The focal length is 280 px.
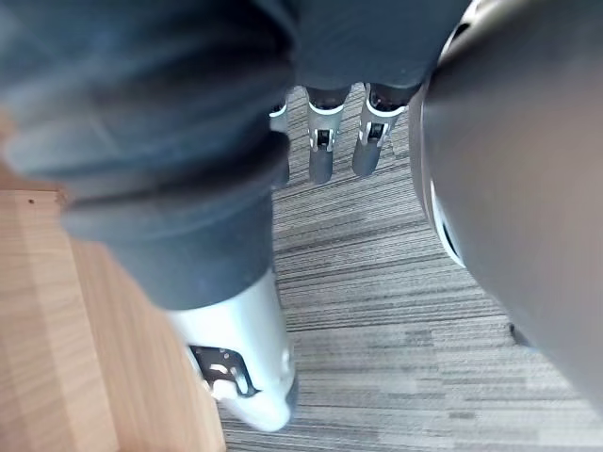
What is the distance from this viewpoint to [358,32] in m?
0.062

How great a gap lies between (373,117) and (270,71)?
0.096 meters

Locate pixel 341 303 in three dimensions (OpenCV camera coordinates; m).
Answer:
(0.107, 0.147, 0.620)

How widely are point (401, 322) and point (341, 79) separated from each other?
57.7cm

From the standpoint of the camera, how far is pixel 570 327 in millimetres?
65

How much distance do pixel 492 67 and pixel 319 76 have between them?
42 millimetres

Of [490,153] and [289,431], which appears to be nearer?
[490,153]

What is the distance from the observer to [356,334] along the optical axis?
61.3 cm

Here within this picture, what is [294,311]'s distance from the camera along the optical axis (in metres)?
0.669

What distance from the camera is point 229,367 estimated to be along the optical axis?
6.8 centimetres

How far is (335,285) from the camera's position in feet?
2.034

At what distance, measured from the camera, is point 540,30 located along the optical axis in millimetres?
57

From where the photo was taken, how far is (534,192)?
0.063 meters

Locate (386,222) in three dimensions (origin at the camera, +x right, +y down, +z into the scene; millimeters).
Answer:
(186, -27, 562)

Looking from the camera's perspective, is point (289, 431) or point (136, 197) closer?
point (136, 197)

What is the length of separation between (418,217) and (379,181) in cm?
10.1

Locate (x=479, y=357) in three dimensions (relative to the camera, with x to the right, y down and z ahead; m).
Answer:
(0.346, 0.224, 0.526)

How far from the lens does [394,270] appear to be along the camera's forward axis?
0.567 metres

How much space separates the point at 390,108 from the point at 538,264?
0.281 ft

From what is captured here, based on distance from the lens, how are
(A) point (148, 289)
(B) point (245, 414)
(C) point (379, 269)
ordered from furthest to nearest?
1. (C) point (379, 269)
2. (B) point (245, 414)
3. (A) point (148, 289)

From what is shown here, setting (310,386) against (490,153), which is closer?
(490,153)

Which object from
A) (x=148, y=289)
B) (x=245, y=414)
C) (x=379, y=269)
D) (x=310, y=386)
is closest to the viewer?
(x=148, y=289)
